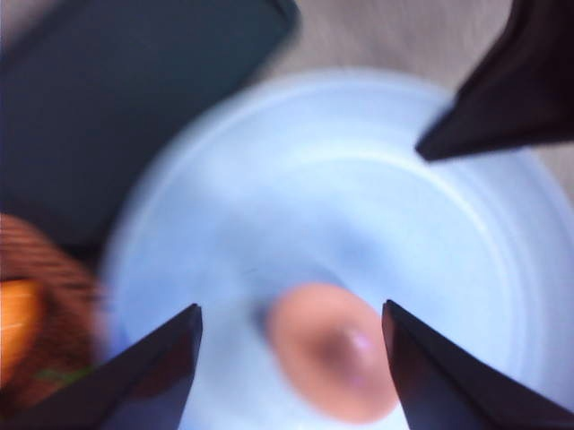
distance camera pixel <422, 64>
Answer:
13.1 inches
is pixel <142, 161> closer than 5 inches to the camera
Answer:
No
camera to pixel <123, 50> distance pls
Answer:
12.6 inches
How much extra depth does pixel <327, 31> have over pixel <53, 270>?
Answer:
4.5 inches
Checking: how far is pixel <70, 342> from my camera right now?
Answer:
10.1 inches
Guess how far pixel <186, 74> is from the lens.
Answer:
12.5 inches
